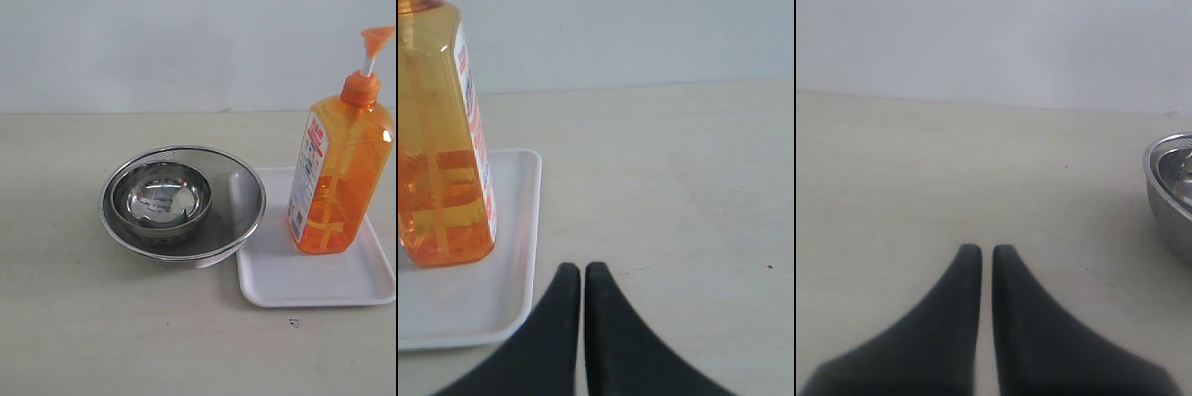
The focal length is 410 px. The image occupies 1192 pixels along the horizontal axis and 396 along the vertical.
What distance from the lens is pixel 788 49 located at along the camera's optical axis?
0.643 meters

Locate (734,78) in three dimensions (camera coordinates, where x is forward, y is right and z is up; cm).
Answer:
(66.9, 22.5, 19.6)

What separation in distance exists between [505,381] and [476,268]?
31.2 centimetres

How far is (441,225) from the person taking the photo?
1.076ft

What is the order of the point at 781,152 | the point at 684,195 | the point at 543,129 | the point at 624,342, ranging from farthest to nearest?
1. the point at 543,129
2. the point at 781,152
3. the point at 684,195
4. the point at 624,342

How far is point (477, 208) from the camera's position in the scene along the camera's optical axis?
1.082 feet

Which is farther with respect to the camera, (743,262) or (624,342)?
(743,262)

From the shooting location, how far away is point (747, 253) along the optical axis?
366 mm

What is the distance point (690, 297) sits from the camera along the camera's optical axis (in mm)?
329

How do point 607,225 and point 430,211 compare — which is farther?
point 607,225

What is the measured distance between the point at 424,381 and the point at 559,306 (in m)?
0.241

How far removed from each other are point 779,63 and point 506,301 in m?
0.571

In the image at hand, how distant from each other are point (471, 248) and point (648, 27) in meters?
0.437

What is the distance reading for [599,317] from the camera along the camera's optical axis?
3.40 inches

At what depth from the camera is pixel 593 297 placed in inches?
3.74

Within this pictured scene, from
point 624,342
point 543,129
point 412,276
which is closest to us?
point 624,342

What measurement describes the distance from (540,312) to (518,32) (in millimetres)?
596

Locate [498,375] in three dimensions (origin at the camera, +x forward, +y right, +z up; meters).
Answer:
(0.065, -0.015, -0.027)

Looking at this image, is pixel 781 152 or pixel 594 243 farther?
pixel 781 152

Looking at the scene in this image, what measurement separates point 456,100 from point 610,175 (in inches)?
9.07

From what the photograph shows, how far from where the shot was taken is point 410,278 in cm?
35.4

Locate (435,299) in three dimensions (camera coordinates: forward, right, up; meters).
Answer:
(0.335, -0.129, -0.082)

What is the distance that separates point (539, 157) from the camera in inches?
19.21
